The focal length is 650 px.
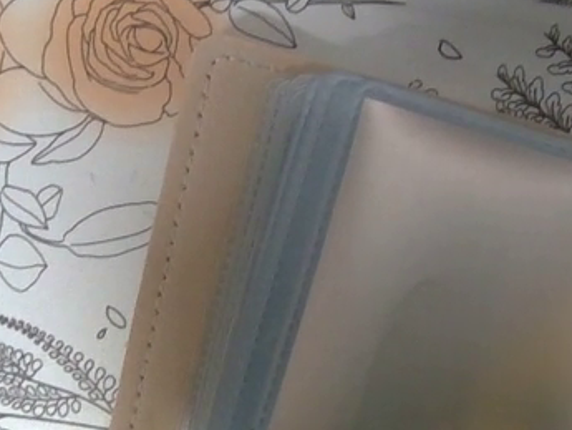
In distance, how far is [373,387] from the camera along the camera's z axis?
94 millimetres

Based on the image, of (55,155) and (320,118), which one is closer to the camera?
(320,118)

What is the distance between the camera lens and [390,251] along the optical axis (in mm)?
92

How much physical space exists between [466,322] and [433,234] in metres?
0.014

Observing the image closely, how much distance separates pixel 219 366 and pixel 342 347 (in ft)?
0.083

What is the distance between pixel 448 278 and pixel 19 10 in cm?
8.3

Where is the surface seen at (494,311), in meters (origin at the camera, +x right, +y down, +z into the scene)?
(0.031, 0.014, 0.091)

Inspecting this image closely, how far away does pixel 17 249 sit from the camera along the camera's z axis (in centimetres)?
12.0

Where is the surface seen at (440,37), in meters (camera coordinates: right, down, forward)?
(0.025, -0.029, 0.105)

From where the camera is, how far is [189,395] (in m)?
0.117

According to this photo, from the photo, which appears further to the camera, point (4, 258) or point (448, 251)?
point (4, 258)

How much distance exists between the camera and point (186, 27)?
112mm

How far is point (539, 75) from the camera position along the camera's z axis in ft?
0.339

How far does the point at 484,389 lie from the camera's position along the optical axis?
0.304 feet

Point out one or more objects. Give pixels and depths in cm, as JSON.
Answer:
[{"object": "card holder", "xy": [201, 195], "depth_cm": 11.4}]

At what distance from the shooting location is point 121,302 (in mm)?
118
